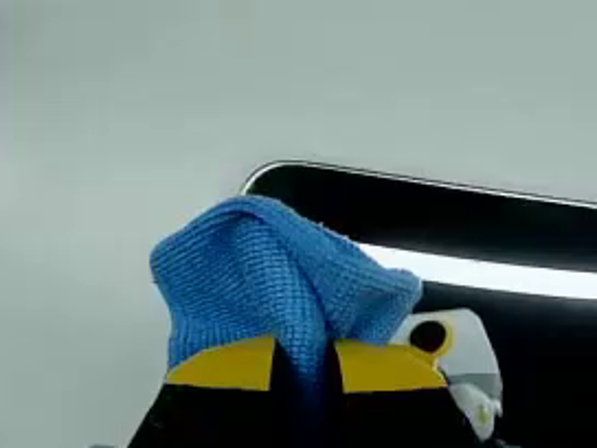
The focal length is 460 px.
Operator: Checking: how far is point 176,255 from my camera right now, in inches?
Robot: 4.7 inches
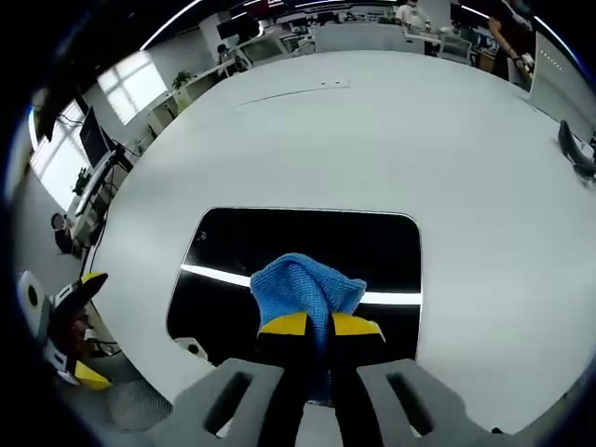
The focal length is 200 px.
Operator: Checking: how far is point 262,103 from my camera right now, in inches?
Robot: 14.2 inches
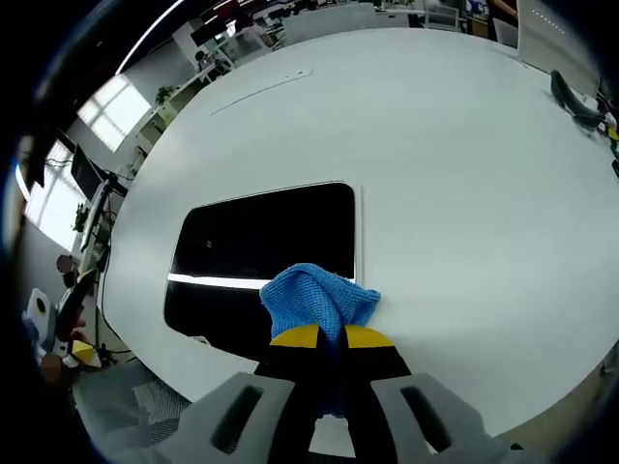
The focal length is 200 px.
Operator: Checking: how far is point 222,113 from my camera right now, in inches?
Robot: 14.4 inches
